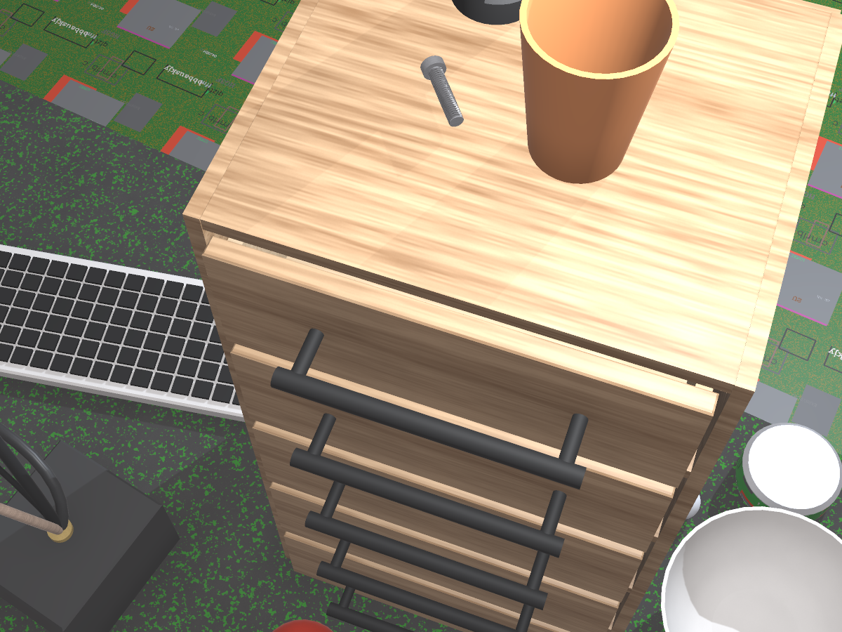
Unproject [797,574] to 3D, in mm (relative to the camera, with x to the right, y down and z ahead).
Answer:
(311, 214, 1000)

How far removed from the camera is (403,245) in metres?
0.57

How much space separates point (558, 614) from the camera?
85.7 cm

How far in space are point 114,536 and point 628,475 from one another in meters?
0.48

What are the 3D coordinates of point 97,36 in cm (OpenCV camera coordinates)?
(-61.7, -53.1, 230.5)

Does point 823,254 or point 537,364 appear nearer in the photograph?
point 537,364

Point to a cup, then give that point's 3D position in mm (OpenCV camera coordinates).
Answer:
(585, 105), at (72, -91, 527)

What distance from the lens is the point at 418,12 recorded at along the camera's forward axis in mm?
645

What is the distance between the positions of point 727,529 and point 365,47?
555mm

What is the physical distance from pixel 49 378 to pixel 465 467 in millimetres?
541

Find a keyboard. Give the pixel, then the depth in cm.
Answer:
[112,333], 111.1 cm

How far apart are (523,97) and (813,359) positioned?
1.48 metres

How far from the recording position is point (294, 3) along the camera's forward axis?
7.702ft

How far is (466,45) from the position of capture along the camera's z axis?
633mm

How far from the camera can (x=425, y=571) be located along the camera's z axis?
88.2cm

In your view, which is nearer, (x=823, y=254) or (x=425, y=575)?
(x=425, y=575)

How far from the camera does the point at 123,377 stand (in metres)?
1.09

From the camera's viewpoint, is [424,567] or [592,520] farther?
[424,567]

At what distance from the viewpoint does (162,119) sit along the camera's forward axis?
220.6 centimetres
